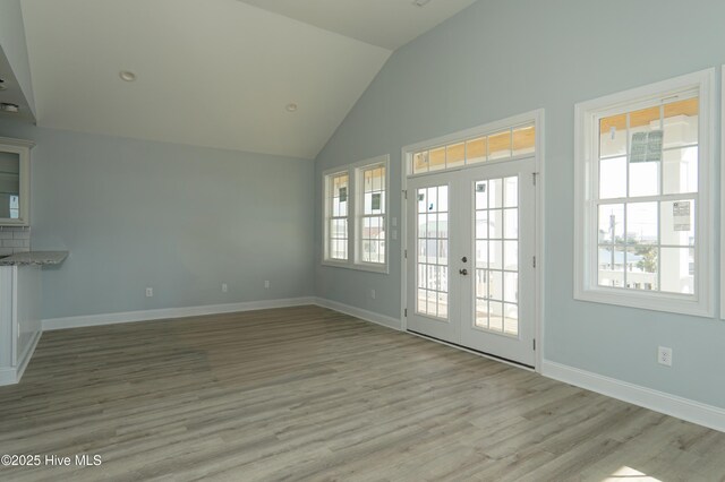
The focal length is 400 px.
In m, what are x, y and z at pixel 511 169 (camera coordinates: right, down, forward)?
(1.49, -0.72, 4.03)

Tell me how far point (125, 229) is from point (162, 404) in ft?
12.4

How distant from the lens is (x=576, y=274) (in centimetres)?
349

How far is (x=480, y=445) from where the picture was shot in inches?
97.3

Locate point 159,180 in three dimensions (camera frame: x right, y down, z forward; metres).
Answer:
(-3.13, -0.93, 6.19)

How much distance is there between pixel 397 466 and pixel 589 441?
1259 millimetres

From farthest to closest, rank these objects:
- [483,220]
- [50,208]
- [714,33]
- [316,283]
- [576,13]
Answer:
[316,283] > [50,208] > [483,220] > [576,13] > [714,33]

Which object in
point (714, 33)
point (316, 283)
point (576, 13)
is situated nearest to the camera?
point (714, 33)

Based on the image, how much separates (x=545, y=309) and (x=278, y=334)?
327cm

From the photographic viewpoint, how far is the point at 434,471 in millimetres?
2193

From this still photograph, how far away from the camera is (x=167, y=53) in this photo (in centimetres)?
486

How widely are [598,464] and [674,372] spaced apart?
115 cm

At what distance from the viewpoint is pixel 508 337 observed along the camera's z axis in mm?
4062

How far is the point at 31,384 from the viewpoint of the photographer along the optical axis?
3.45m

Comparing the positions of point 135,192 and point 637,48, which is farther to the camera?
point 135,192

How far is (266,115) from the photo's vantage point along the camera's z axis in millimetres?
6297

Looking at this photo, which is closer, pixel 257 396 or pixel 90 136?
pixel 257 396

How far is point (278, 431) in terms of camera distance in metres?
2.64

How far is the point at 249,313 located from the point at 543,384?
4646 millimetres

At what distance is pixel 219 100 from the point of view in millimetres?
5781

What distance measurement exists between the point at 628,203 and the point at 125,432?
13.3ft

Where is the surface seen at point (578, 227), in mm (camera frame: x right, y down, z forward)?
(1861, -112, 3471)

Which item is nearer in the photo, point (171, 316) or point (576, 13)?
point (576, 13)
